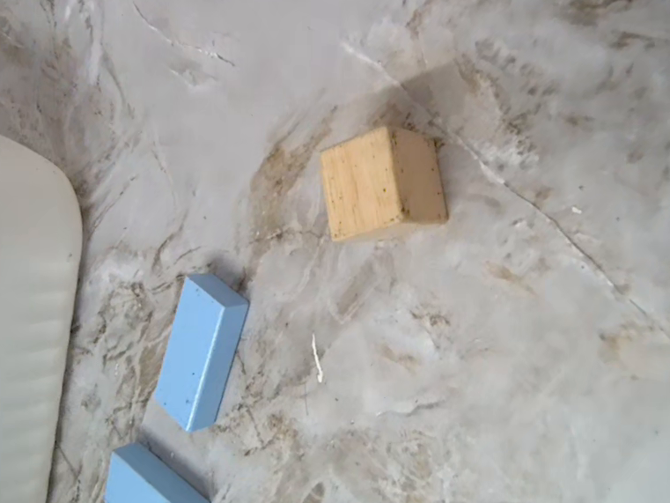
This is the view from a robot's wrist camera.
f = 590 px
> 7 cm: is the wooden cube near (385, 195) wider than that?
no
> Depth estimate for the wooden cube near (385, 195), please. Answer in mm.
Looks like 187 mm.
